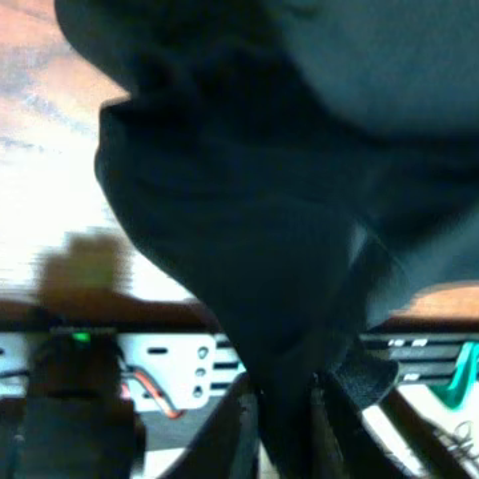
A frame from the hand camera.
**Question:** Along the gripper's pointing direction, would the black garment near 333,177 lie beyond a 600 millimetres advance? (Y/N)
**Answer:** N

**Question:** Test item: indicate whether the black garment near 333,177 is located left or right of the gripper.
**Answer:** right

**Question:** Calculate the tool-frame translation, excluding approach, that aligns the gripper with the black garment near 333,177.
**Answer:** 37 millimetres right, 31 millimetres down

